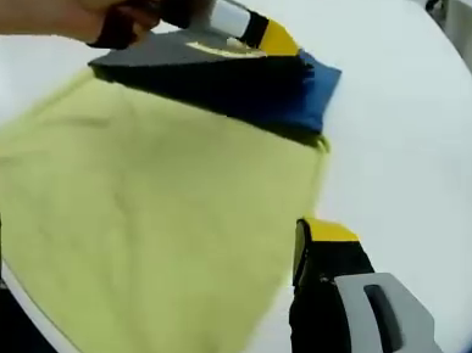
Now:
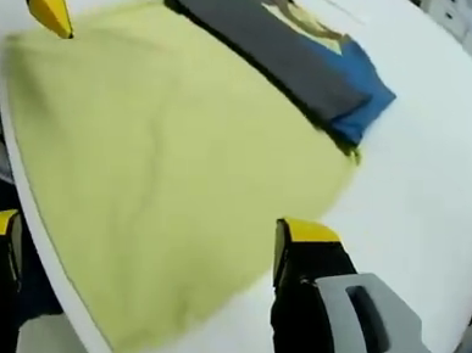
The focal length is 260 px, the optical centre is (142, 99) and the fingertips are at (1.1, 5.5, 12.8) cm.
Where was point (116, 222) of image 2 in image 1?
[113, 294]
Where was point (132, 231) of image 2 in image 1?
[132, 298]
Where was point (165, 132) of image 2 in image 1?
[131, 196]
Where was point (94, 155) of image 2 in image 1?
[72, 241]
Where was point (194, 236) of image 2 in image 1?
[193, 282]
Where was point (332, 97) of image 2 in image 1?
[280, 101]
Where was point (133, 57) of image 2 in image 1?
[81, 137]
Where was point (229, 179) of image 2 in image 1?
[207, 217]
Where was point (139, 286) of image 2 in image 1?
[159, 346]
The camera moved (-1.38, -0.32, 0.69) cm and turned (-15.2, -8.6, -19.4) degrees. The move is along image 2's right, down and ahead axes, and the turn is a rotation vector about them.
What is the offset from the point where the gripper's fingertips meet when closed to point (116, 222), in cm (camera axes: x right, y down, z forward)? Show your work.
Match in image 1: (113, 294)
Lens distortion: too large to triangulate
Depth ≈ 15.8 cm
Right of the camera ≈ -1.7 cm
Down from the camera ≈ 8.2 cm
From the fingertips = (right, down, depth) - fingertips = (-1.7, 8.2, 15.8) - (1.1, 5.5, 12.8) = (-2.8, 2.7, 3.0) cm
Is that point where the fingertips would close? no
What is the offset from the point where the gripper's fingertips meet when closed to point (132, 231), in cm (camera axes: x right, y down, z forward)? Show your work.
Match in image 1: (132, 298)
Lens distortion: too large to triangulate
Depth ≈ 15.3 cm
Right of the camera ≈ -0.6 cm
Down from the camera ≈ 8.6 cm
From the fingertips = (right, down, depth) - fingertips = (-0.6, 8.6, 15.3) - (1.1, 5.5, 12.8) = (-1.7, 3.1, 2.5) cm
Is that point where the fingertips would close? no
